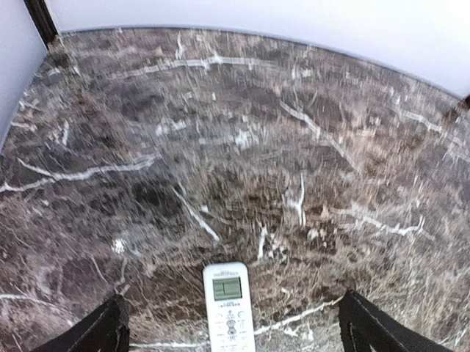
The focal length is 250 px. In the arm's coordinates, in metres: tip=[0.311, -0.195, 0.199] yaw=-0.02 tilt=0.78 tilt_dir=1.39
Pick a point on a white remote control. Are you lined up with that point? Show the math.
White remote control: pixel (225, 280)
Where the gripper would land if lowered straight down: (209, 283)
Gap right in the image ~ 0.017 m
Gap up in the image ~ 0.003 m
Image right, in the arm's axes = (cos(yaw), sin(yaw)) = (cos(-0.02), sin(-0.02)) = (1.000, -0.020)
Image up, in the arm's axes = (-sin(yaw), cos(yaw)) = (0.020, 1.000)
Move = gap right * image right + gap up * image up = 0.017 * (1.000, -0.020) + 0.003 * (0.020, 1.000) = (0.017, 0.003) m
New position = tip + move = (0.311, -0.195) + (0.017, 0.003) = (0.328, -0.192) m
Length of the move = sqrt(0.017**2 + 0.003**2) = 0.017 m
Lined up (within 0.02 m)? 0.017 < 0.02, so yes
